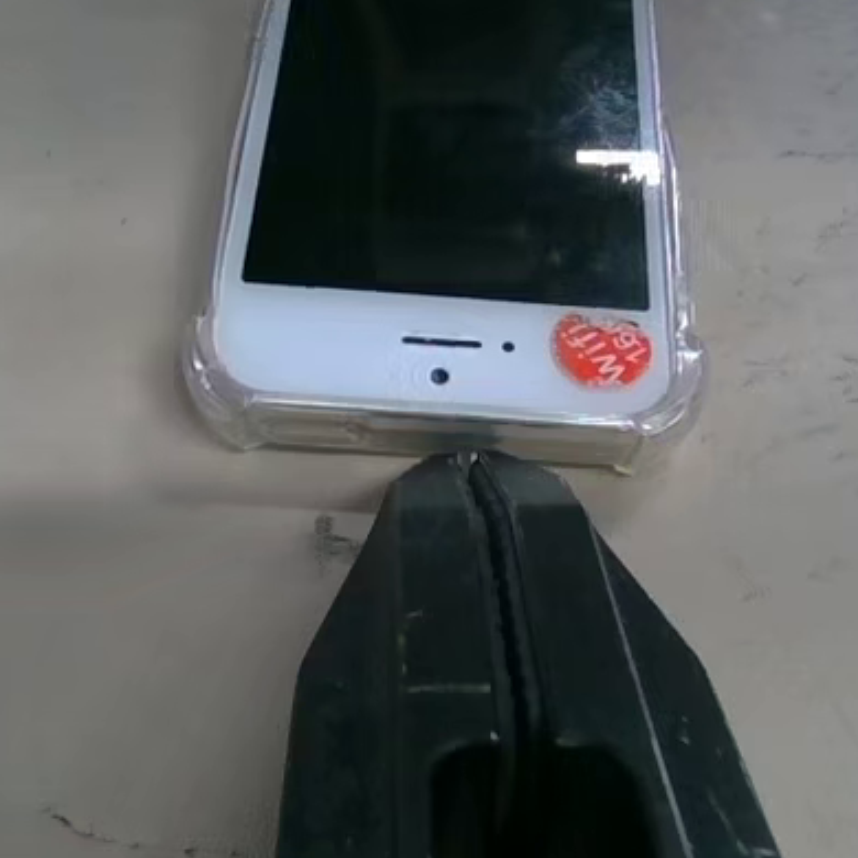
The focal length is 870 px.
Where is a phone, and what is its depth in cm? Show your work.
Pixel: (452, 236)
Edge pixels: (229, 182), (674, 182)
Span in the image = 674 - 229 = 445 px
True span: about 5.9 cm
Distance = focal length * true span / span in the image = 870 * 5.9 / 445 = 11.5 cm
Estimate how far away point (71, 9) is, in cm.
14.2
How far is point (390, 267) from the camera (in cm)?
10.8
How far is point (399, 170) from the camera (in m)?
0.115
